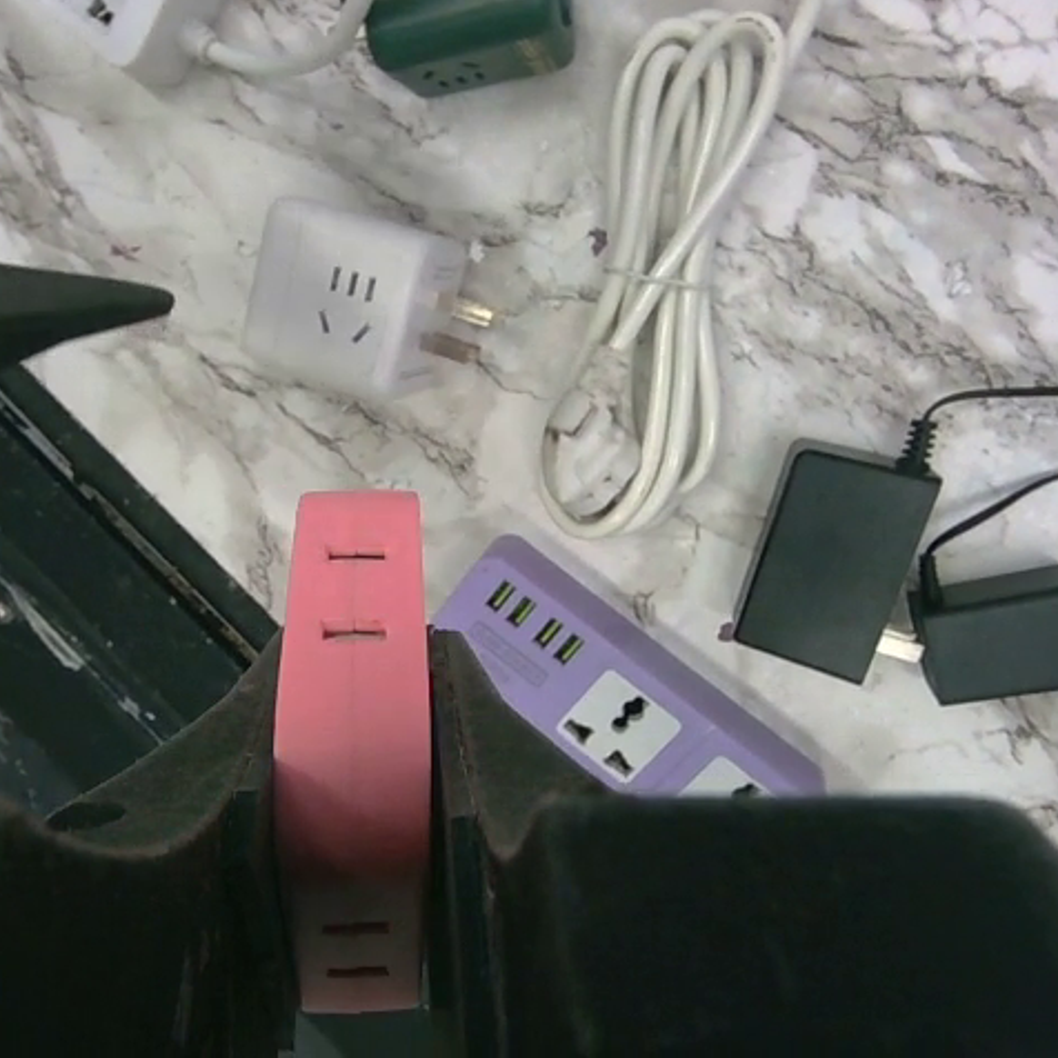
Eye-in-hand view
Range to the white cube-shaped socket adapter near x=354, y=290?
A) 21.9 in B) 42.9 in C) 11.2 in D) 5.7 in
C)

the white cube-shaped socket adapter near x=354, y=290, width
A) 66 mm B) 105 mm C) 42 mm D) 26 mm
A)

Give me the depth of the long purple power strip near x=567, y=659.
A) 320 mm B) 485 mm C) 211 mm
A)

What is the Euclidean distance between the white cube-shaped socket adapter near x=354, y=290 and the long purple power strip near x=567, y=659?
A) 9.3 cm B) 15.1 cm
B)

